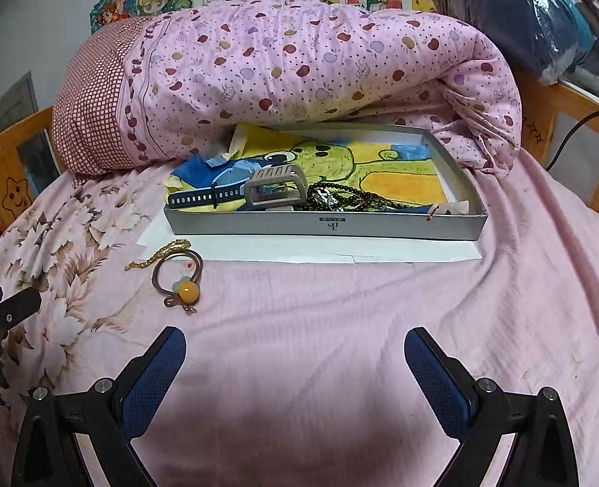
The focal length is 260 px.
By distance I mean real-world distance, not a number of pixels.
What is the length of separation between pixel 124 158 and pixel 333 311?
1.457 ft

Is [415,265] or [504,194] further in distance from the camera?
[504,194]

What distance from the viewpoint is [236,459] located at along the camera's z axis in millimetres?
111

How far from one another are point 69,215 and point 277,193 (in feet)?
1.254

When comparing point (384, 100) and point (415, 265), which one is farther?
point (384, 100)

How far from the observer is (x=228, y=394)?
14.4 cm

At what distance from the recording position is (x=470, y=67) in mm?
270

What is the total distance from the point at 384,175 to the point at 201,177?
0.251 meters

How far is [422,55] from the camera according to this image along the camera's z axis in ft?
0.881

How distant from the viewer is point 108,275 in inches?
9.05

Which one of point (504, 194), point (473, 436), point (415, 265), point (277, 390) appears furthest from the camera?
point (504, 194)

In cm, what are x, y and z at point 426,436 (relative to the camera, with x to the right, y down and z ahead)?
(7.8, 11.4, 11.3)

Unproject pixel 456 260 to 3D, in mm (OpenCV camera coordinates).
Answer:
(151, 15, 221)

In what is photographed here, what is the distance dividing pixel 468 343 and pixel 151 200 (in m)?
0.413

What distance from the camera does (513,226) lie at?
21.1cm

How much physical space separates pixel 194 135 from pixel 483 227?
0.421 meters

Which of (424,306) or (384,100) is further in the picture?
(384,100)

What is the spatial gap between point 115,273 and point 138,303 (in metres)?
0.063

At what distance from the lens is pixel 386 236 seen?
0.819 feet

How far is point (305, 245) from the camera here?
0.820 feet

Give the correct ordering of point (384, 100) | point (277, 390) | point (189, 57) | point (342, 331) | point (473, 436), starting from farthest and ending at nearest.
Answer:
point (384, 100) > point (189, 57) > point (342, 331) > point (277, 390) > point (473, 436)

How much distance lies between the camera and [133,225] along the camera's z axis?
11.73 inches

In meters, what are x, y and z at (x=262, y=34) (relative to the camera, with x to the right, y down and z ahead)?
(-0.055, -0.327, 0.312)
